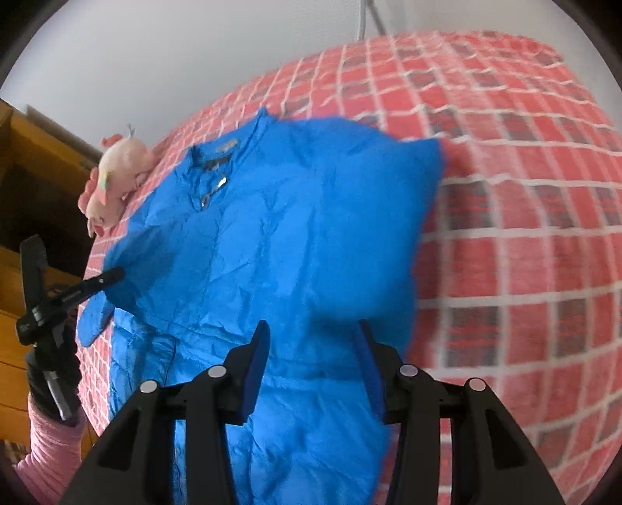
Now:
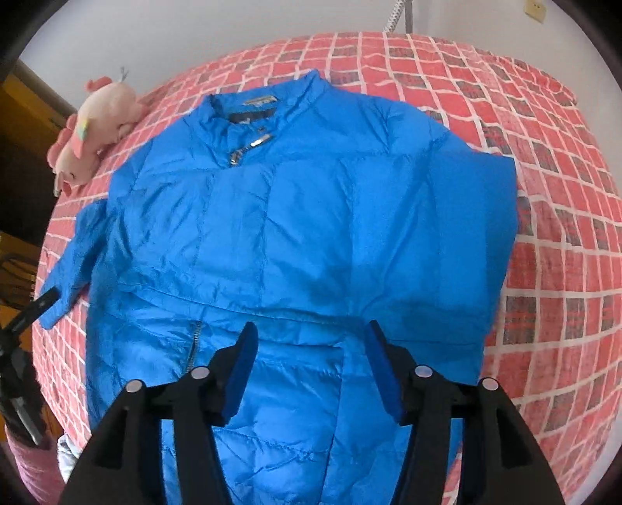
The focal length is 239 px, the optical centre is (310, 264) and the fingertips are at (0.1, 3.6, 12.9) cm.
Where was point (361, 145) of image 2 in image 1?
[287, 173]
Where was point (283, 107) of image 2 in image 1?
[237, 150]
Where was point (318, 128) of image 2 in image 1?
[259, 164]
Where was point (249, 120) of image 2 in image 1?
[218, 165]
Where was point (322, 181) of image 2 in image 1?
[250, 215]
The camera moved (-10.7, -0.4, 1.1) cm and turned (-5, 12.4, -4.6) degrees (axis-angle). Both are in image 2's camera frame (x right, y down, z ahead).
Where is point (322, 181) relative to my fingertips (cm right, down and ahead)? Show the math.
Match in image 1: (250, 215)
Lens distortion: small
With the camera's turn undone = (250, 215) rotated by (5, -12.4, 4.6) degrees = (194, 180)
Disparity in x = 194 - 322 = -128 px
Pixels from centre = 194 - 310 = -116 px
Depth = (focal length * move right - pixels from centre * move ahead) / disparity = (239 * (-10.7) - (-116) * 1.1) / (-128) = (-2557.3 - (-127.6)) / (-128) = -2429.7 / (-128) = 19.0 cm
Right of the camera ≈ 1.1 cm
Down from the camera ≈ -7.0 cm
From the fingertips = (right, down, depth) - fingertips = (1.1, -7.0, 19.0) - (0.1, 3.6, 12.9) = (1.0, -10.6, 6.1) cm
If I closed now, would that point be between the fingertips? no
